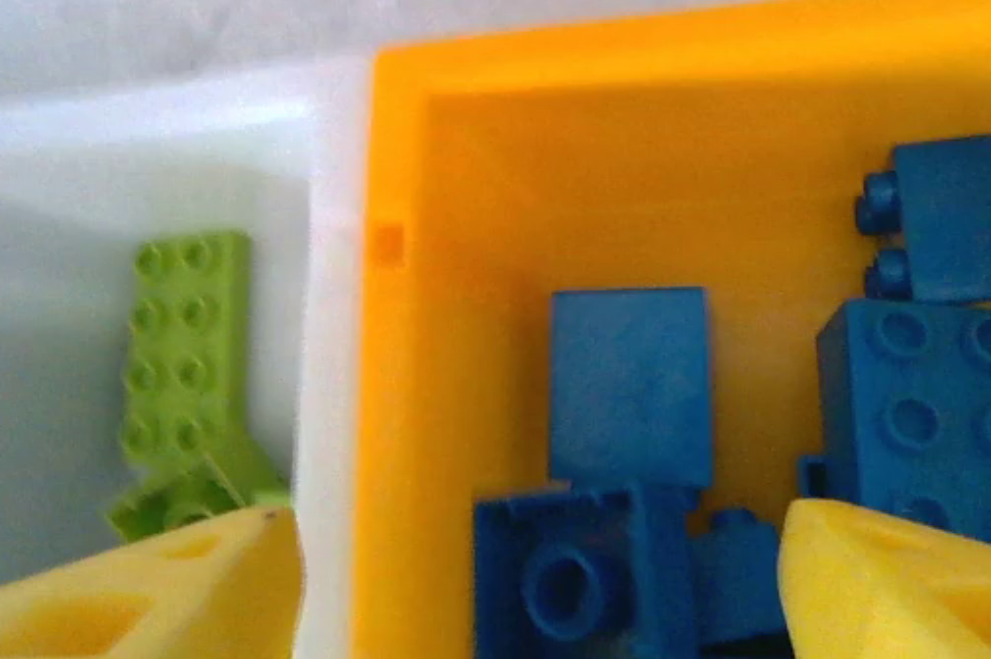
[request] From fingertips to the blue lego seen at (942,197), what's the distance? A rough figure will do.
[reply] Around 10 centimetres to the blue lego seen at (942,197).
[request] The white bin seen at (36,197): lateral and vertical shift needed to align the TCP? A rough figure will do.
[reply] Slide 12 centimetres to the left and 1 centimetre up.
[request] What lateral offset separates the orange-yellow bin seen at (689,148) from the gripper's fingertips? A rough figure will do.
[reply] 3 centimetres to the right, approximately.
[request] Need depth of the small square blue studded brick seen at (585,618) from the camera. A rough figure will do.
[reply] Around 12 centimetres.
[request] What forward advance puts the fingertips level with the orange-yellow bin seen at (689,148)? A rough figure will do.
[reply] Roughly 7 centimetres ahead of the tips.
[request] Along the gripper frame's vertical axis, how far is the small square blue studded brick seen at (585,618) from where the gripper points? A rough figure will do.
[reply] Go 3 centimetres down.
